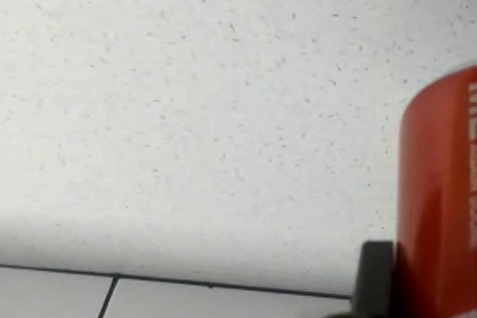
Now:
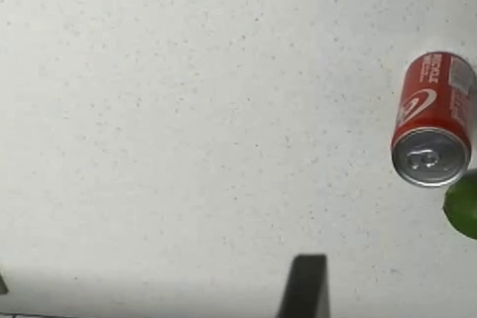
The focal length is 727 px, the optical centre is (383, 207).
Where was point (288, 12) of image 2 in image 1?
out of view
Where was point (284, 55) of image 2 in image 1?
out of view
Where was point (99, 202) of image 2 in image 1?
out of view
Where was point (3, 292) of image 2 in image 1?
out of view
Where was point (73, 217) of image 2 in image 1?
out of view
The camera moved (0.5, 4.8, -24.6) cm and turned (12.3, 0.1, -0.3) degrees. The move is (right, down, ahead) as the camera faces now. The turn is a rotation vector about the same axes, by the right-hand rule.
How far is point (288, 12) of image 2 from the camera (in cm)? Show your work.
Match in image 1: out of view, so can't triangulate
Depth by eye ≈ 55.7 cm
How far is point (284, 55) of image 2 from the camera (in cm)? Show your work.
Match in image 1: out of view, so can't triangulate
Depth by eye ≈ 58.3 cm
